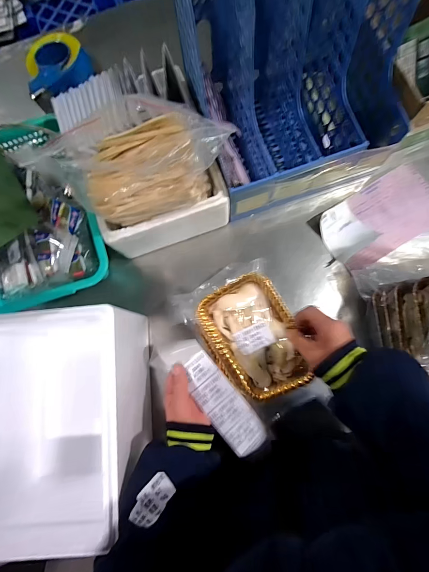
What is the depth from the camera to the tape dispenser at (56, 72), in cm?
64.8
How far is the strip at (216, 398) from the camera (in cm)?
45.1
